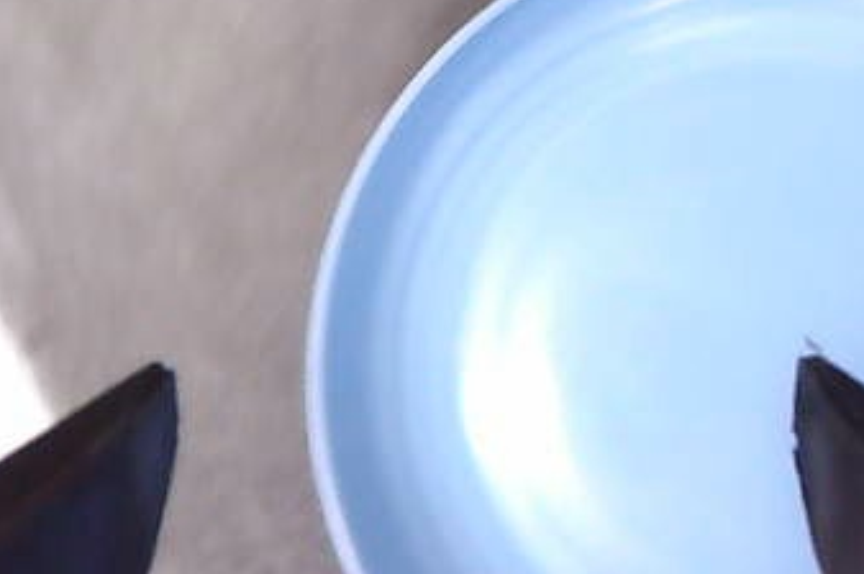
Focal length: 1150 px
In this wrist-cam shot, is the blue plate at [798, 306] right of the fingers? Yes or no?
Yes.
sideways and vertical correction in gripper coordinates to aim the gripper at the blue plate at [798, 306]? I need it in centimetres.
7.1cm right; 6.3cm down.
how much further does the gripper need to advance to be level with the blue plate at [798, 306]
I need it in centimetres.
12.7cm.
